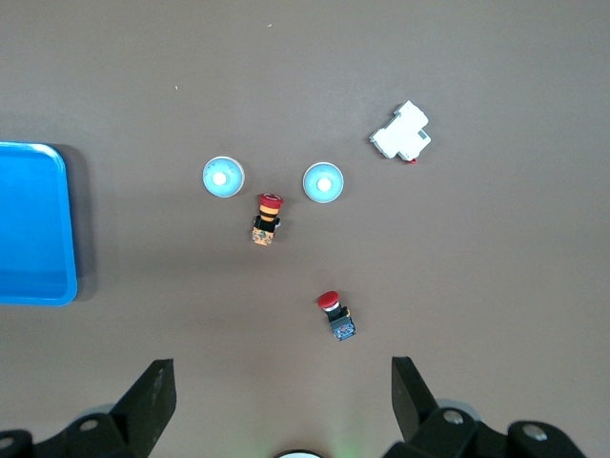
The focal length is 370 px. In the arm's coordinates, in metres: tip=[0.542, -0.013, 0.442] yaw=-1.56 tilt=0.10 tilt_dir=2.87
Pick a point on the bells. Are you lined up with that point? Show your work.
Bells: at (224, 176)
Where the gripper would land: (305, 208)
Gap right in the image ≈ -0.118 m
Gap up in the image ≈ 0.056 m
Image right, in the arm's axes = (cos(yaw), sin(yaw)) = (cos(-1.56), sin(-1.56)) = (0.011, -1.000)
Image up, in the arm's axes = (-sin(yaw), cos(yaw)) = (1.000, 0.011)
Move = gap right * image right + gap up * image up = -0.118 * (0.011, -1.000) + 0.056 * (1.000, 0.011) = (0.055, 0.119) m
New position = tip + move = (0.542, -0.013) + (0.055, 0.119) = (0.597, 0.106) m
Length of the move = sqrt(0.055^2 + 0.119^2) = 0.131 m
Lined up (within 0.02 m)? 0.131 >= 0.02, so no
